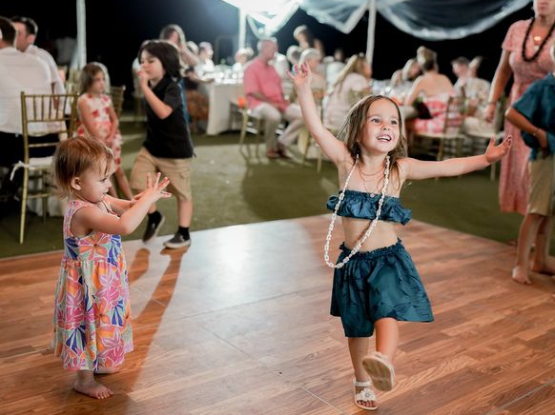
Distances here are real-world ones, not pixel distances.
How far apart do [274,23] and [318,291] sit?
7599 mm

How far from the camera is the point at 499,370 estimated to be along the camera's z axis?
9.28ft

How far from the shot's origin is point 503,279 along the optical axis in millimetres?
4040

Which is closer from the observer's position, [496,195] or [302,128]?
[496,195]

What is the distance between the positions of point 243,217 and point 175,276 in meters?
1.51

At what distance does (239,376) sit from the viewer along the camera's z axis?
2.67m

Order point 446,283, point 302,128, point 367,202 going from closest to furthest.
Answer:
point 367,202, point 446,283, point 302,128

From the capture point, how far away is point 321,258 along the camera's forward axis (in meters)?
4.29

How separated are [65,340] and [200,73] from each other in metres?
7.65

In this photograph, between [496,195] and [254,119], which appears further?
[254,119]

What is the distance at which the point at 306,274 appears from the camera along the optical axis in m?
3.96

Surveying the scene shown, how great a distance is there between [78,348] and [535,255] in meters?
2.93

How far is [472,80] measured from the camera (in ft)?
27.1

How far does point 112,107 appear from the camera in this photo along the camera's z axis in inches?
198

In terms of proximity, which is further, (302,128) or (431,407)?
(302,128)

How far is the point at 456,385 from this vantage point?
2.67 metres

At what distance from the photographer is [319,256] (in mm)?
4326

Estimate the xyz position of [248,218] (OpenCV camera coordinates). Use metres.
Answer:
(-0.22, 0.08, 5.25)

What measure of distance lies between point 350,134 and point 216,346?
1131mm

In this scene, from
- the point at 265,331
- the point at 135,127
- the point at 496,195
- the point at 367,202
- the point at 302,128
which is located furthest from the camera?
the point at 135,127

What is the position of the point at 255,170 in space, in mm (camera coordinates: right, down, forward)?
(-231, -377, 7149)

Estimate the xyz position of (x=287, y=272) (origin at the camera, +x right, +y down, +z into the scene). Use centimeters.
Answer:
(6, 37, 398)

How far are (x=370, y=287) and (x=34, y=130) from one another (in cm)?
306
